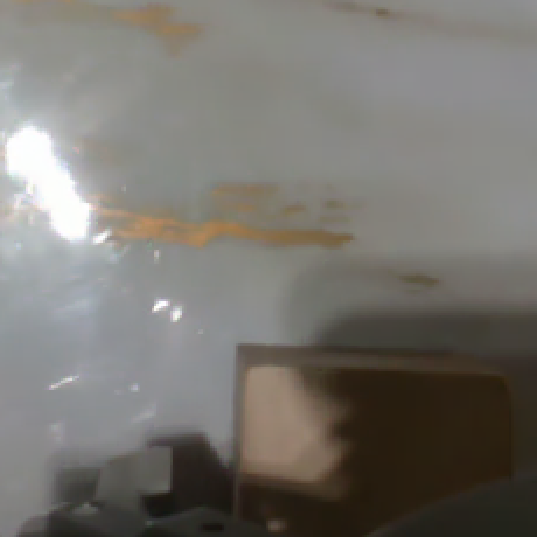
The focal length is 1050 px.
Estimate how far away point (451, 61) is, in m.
0.24
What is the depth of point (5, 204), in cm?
24.2
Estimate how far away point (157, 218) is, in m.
0.24
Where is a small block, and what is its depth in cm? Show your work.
Location: (374, 442)
Opposite edges: (235, 443), (515, 454)
Size in the image = √((515 - 235)² + (454 - 443)²) = 280 px
True size ≈ 4.8 cm
Depth = focal length × true size / size in the image = 1050 × 4.8 / 280 = 18.0 cm
